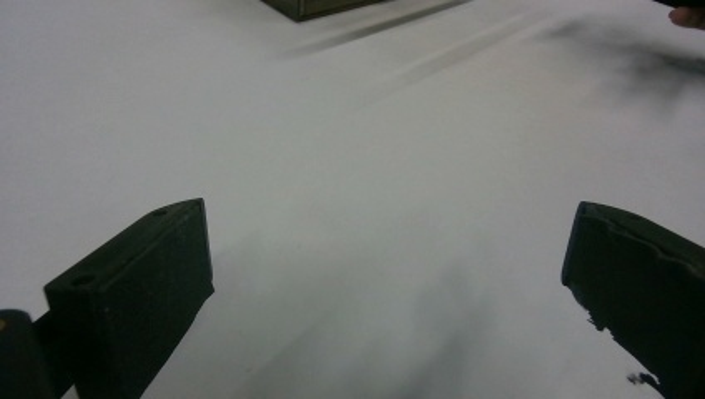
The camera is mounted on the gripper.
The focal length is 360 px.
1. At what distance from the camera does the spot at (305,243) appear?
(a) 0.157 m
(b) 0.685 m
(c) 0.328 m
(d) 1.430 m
(a)
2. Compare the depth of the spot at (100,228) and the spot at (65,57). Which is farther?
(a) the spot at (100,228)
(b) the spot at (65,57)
(b)
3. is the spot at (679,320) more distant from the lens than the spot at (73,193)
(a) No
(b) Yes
(a)
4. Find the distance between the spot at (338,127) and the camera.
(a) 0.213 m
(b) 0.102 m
(a)
